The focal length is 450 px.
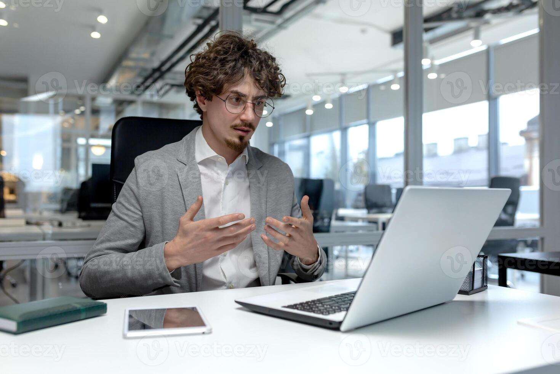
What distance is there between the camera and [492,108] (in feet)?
10.9

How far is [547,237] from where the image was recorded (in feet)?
10.5

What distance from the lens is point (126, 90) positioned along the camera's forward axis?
2389 mm

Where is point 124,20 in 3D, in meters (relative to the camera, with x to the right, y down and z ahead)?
(-0.82, -0.88, 2.41)

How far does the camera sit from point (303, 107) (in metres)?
2.81

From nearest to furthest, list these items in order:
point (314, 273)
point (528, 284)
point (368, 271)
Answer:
point (368, 271) < point (314, 273) < point (528, 284)

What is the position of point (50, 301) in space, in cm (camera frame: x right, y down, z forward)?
(-41, 20, 81)

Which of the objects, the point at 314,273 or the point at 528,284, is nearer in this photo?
the point at 314,273

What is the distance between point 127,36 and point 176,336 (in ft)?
6.91

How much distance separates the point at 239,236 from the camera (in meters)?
1.09

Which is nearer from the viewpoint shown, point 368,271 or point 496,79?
point 368,271

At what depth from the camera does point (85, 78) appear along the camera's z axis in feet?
7.57

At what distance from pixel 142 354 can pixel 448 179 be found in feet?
9.40

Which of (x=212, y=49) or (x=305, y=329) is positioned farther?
(x=212, y=49)

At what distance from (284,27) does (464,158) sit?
156 centimetres

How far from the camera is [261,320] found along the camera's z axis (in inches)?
32.5

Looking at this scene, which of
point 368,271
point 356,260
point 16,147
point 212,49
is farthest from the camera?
point 356,260

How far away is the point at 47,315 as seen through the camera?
0.76m

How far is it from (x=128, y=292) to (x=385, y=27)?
2.43m

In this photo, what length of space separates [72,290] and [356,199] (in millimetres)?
1791

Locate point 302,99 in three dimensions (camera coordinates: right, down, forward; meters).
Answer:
(0.14, -0.54, 2.80)

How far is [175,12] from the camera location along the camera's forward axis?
253 centimetres

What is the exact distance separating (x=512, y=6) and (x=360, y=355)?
3.35 metres
